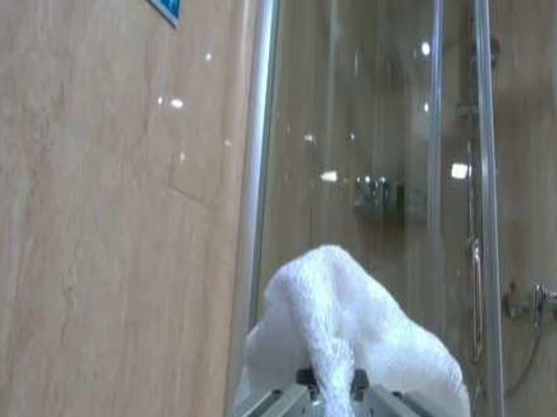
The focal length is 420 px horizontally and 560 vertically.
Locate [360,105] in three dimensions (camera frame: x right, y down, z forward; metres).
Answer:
(0.166, -0.155, 0.844)

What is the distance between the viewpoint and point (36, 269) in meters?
0.544

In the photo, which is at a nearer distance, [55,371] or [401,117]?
[55,371]

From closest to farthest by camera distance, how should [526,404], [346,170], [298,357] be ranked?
[298,357] < [346,170] < [526,404]

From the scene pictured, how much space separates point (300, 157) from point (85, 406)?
52.8cm

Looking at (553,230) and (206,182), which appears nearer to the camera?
(206,182)

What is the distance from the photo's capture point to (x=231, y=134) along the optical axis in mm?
881

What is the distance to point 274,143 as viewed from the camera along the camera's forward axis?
935mm

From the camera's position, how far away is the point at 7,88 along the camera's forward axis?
1.749ft

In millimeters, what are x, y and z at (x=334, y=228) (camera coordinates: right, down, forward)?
(112, 30, 821)

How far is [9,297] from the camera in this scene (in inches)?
20.37

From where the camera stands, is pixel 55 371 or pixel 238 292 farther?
pixel 238 292

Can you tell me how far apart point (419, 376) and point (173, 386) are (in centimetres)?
58.7

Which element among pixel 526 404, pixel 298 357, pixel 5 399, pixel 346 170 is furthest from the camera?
pixel 526 404

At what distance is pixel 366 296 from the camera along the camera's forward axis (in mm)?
216

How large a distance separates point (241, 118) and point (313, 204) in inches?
8.26

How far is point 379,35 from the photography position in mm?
853

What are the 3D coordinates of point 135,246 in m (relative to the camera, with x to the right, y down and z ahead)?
(-0.221, 0.045, 0.667)

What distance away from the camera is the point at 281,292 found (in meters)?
0.213

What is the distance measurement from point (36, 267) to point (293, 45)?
63.8 centimetres

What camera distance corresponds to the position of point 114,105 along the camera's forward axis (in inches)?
25.69

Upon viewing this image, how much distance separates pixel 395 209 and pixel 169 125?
1.353 ft

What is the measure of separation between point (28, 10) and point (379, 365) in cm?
56.5
